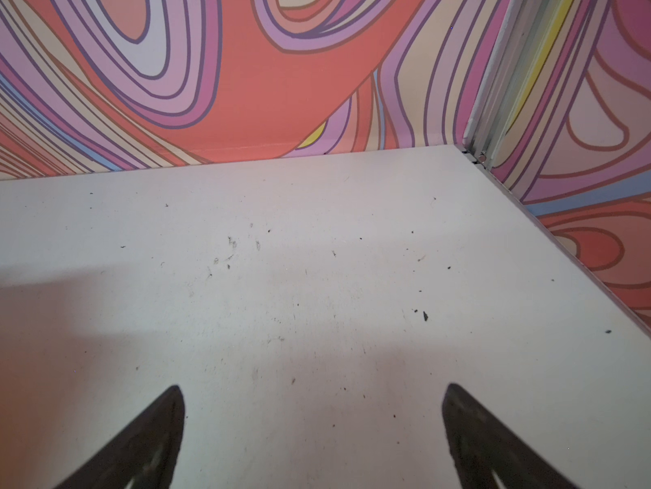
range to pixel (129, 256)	25 centimetres
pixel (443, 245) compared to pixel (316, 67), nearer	Pixel (443, 245)
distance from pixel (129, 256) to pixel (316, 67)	30 centimetres
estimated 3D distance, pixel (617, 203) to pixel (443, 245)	17 centimetres
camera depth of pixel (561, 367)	19 centimetres
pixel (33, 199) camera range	32 centimetres
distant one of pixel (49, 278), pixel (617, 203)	Pixel (617, 203)
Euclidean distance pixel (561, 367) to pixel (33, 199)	55 centimetres
